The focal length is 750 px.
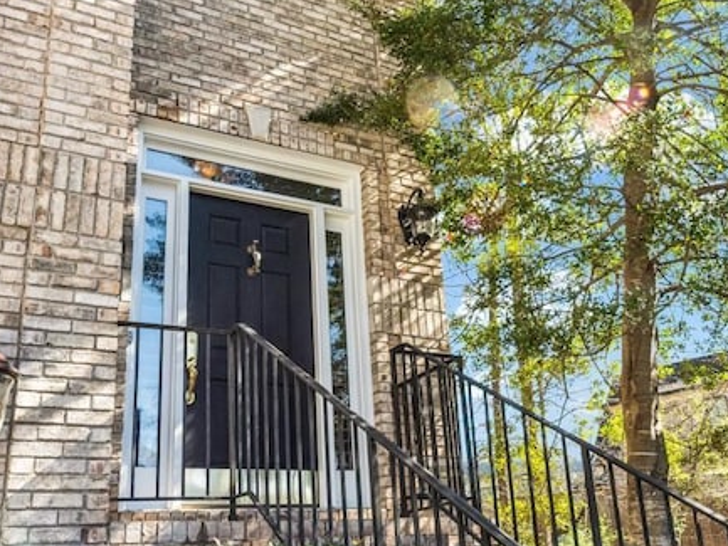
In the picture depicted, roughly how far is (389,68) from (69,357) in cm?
309

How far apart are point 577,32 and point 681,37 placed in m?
0.65

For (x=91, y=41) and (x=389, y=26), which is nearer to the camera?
(x=91, y=41)

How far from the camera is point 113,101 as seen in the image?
3.54 meters

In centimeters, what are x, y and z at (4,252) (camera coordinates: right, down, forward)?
(-148, -8, 306)

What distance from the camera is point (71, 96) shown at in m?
3.44

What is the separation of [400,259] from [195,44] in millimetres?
1765

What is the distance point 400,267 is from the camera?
15.2ft

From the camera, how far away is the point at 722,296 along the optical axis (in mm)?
4291

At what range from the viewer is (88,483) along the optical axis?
291 cm

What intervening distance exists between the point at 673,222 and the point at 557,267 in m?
0.75

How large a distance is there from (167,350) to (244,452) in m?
0.68

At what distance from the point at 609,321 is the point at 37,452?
9.90 ft

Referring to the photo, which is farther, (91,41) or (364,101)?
(364,101)

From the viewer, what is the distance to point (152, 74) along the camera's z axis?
422 cm

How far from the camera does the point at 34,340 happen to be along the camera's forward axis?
9.84 feet

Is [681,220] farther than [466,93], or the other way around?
[466,93]

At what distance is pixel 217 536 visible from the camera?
10.8 ft

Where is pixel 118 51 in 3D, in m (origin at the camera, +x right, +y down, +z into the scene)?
(-1.18, -1.07, 3.64)

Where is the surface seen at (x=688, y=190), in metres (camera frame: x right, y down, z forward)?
(1.73, -0.44, 4.01)

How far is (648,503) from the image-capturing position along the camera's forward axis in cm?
468
